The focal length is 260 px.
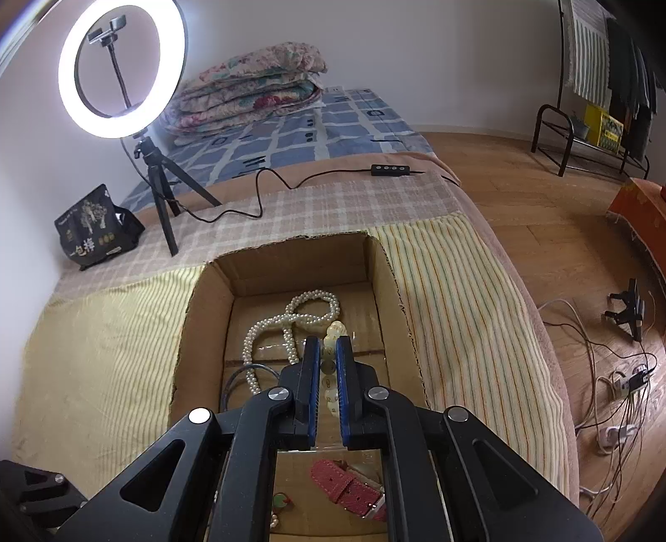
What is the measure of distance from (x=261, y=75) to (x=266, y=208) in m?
0.760

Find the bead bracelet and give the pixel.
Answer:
(335,332)

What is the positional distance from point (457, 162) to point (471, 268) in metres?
1.107

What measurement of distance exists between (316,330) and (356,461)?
0.394 feet

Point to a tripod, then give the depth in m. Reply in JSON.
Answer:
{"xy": [162, 196], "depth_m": 0.336}

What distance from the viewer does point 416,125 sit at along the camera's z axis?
4.513ft

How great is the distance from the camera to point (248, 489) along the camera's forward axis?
38mm

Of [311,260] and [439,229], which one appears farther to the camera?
[439,229]

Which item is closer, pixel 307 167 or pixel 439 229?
pixel 439 229

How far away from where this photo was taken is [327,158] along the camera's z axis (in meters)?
0.528

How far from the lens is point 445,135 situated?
134.3 cm

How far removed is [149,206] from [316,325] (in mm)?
604

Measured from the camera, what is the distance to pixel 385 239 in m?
0.307

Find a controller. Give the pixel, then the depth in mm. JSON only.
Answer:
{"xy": [389, 170], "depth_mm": 416}

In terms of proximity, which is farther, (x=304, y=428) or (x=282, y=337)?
(x=282, y=337)

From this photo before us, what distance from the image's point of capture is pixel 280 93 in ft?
2.773

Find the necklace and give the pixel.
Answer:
(310,311)

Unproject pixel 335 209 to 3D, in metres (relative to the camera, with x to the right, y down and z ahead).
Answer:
(0.004, -0.089, 0.368)

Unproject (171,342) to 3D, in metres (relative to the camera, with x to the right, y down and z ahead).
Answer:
(-0.190, 0.083, 0.251)

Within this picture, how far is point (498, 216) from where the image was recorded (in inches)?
31.78

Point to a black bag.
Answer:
(97, 227)

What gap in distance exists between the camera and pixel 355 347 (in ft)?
0.715
